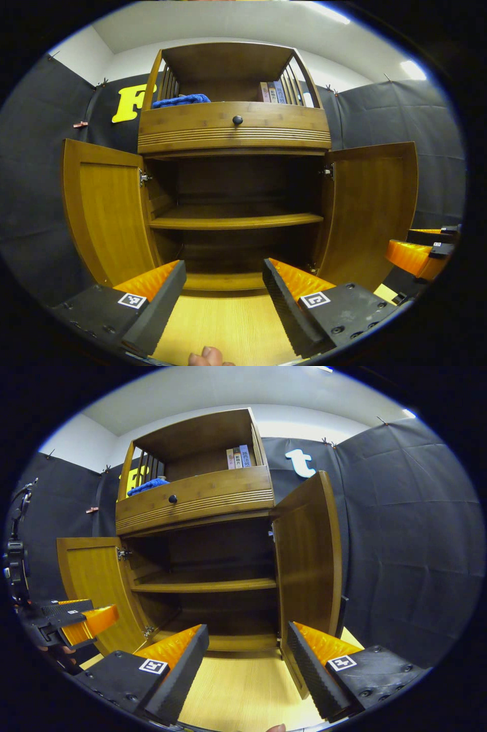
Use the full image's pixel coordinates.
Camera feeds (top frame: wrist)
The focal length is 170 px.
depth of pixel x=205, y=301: 0.47 metres
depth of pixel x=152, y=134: 0.38 metres
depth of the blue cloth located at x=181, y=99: 0.43 metres
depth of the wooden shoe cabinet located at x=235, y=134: 0.40 metres
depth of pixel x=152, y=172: 0.46 metres
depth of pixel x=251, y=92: 0.79 metres
